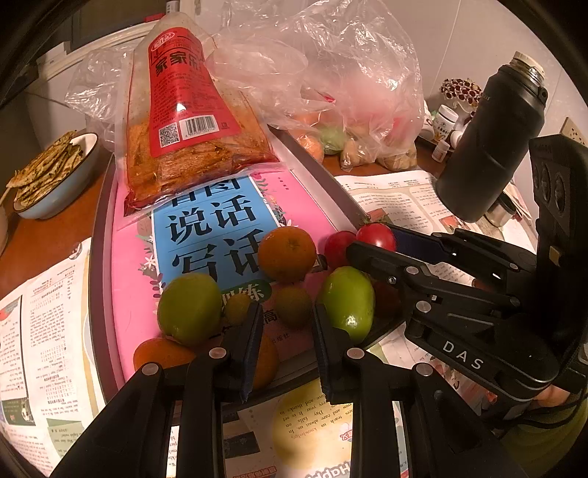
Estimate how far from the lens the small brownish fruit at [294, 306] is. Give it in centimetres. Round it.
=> 14
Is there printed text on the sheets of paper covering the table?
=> Yes, there is.
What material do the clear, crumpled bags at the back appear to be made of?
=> Thin transparent plastic.
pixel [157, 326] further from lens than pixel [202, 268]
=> no
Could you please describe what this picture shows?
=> A black gripper reaches into a dark-rimmed tray of assorted fruit on a newspaper-covered table, with a packaged food item, plastic bags and a dark bottle nearby.
